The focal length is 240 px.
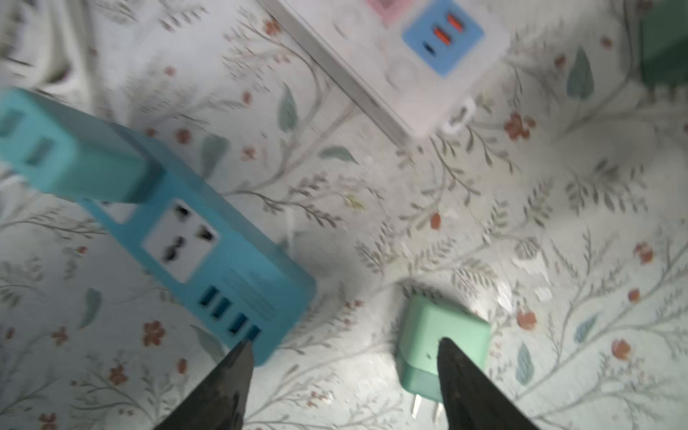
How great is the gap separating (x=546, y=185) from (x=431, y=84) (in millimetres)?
98

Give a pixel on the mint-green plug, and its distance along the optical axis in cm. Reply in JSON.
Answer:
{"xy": [435, 327], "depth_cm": 13.1}

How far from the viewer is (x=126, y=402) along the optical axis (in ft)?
0.538

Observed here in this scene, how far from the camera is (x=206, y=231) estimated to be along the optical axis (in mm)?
137

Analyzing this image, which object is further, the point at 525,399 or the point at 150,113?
the point at 150,113

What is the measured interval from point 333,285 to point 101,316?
164 millimetres

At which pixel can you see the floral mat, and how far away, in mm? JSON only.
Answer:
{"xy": [521, 224], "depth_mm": 155}

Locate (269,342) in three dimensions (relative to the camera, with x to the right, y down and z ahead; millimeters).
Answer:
(-41, 65, 131)

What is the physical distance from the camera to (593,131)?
0.155m

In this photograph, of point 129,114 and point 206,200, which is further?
point 129,114

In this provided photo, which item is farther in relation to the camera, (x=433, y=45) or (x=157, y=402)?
(x=157, y=402)

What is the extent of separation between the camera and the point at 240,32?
0.174m

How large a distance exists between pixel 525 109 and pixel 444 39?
0.073 metres

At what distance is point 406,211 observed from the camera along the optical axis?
16.0 cm

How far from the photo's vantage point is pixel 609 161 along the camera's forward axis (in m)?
0.154

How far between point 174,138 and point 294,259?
118 mm

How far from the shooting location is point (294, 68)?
0.170m

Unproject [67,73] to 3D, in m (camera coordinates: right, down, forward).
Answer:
(-0.205, -0.098, 0.178)

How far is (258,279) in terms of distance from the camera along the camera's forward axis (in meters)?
0.133
